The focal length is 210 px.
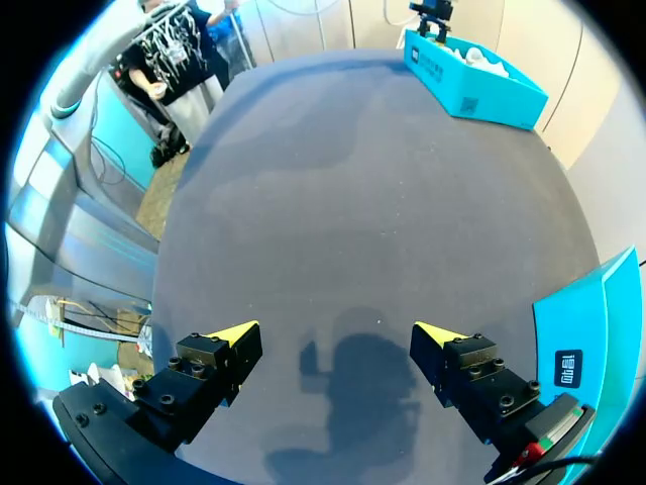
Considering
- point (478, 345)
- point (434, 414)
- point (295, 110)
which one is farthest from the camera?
point (295, 110)

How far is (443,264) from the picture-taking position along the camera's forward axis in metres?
0.252

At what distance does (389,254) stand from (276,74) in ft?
2.398

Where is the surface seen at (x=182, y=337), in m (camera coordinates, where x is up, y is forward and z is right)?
(-0.143, 0.249, -0.247)

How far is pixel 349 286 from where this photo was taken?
25.7 centimetres

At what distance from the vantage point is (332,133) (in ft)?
1.182

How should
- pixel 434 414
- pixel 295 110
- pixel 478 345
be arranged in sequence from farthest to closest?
pixel 295 110, pixel 434 414, pixel 478 345

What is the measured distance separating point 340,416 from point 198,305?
255 mm

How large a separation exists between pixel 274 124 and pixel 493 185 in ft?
1.499

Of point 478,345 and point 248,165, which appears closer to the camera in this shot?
point 478,345

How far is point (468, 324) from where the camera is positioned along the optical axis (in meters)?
0.219

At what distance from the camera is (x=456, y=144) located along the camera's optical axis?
0.325 metres

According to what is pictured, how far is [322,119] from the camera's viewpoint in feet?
1.255

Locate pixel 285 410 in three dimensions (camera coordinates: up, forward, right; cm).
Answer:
(-20.5, 20.5, -6.6)

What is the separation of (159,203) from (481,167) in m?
2.304

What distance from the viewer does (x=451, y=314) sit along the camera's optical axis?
0.228 m

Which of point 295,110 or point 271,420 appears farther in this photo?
point 295,110

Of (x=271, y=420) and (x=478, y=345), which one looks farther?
(x=271, y=420)

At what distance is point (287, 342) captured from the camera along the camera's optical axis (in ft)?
0.784

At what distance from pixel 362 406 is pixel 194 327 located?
0.863 feet

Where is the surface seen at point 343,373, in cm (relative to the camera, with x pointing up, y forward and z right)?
(-14.7, 21.9, 0.7)

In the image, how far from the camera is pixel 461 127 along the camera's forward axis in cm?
34.4

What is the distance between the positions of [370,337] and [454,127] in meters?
0.429
